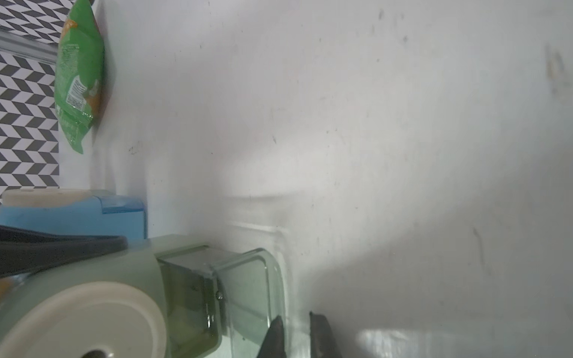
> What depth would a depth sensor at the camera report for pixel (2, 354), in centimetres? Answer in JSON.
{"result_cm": 7.6}
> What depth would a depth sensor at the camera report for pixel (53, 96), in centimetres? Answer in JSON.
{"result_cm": 59.3}
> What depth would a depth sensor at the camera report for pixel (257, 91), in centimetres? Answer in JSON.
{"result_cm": 11.7}
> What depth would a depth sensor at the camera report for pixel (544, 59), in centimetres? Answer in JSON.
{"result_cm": 5.9}
